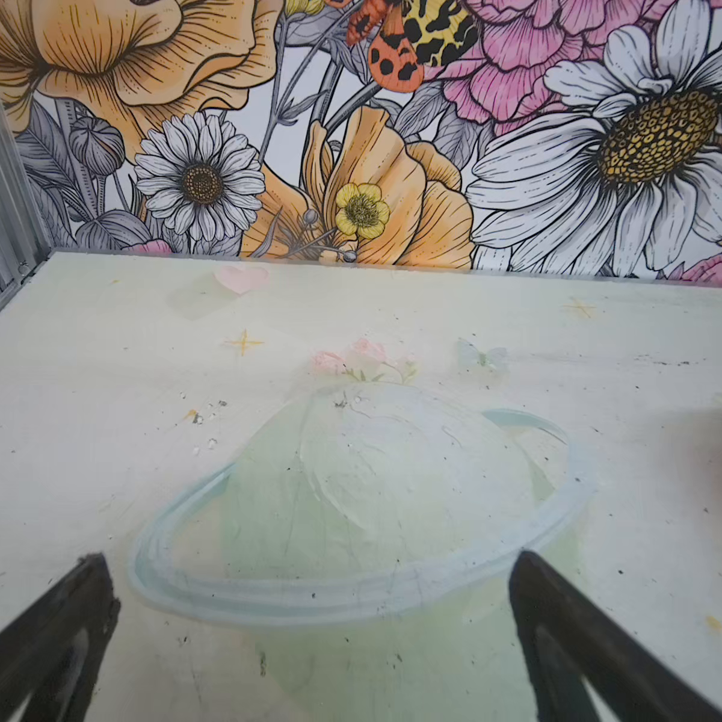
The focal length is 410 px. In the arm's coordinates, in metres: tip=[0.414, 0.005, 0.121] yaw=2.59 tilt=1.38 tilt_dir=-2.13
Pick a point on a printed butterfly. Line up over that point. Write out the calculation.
Printed butterfly: at (429, 31)
Where the gripper would land: (294, 716)
Error right in the image: about 0.097 m
Error up in the image: about 0.380 m
Image right, in the arm's axes = (cos(yaw), sin(yaw)) = (cos(2.59), sin(2.59)) = (-0.852, 0.524)
Image up, in the arm's axes = (-sin(yaw), cos(yaw)) = (-0.524, -0.852)
Move = error right * image right + error up * image up = 0.097 * (-0.852, 0.524) + 0.380 * (-0.524, -0.852) = (-0.282, -0.273) m
Target = tip + move = (0.414, 0.005) + (-0.282, -0.273) = (0.132, -0.268) m
Distance to move = sqrt((-0.282)^2 + (-0.273)^2) = 0.392 m
Lined up to begin with (within 0.02 m)? 0.392 >= 0.02, so no
